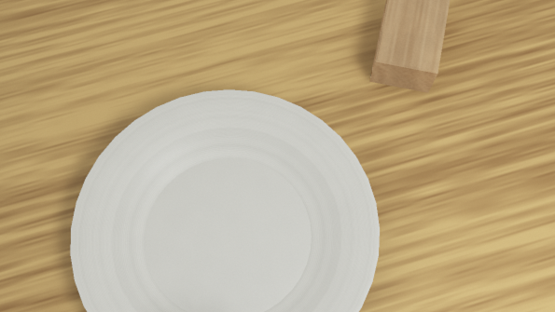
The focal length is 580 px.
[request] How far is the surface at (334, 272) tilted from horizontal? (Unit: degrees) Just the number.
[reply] 30
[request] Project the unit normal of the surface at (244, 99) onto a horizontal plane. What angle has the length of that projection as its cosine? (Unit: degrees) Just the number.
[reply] 61
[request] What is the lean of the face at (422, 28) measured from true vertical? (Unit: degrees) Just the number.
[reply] 90
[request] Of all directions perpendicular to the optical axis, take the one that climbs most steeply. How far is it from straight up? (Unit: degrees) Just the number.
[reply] 69
